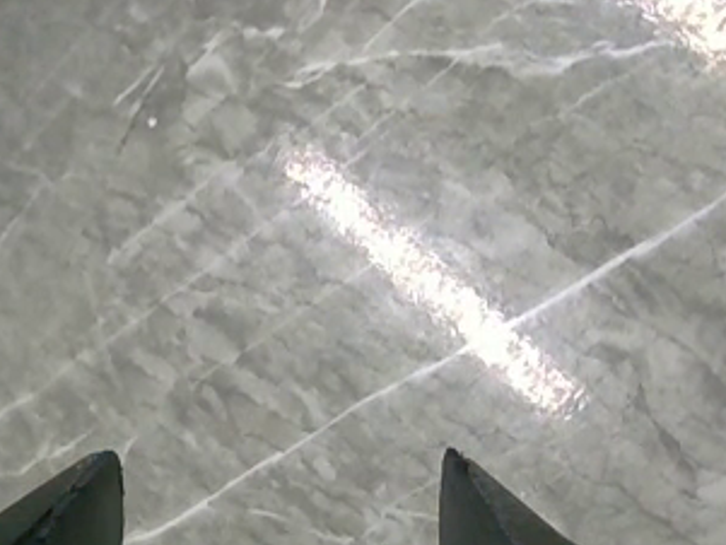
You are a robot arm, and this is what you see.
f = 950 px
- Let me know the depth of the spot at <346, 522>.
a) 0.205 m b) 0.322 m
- b
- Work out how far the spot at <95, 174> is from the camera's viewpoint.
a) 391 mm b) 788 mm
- a
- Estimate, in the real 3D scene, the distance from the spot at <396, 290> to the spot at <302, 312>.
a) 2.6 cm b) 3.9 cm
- b
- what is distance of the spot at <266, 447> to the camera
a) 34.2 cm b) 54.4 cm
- a
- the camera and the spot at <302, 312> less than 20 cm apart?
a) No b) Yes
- a
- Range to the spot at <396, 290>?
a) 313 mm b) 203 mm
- a
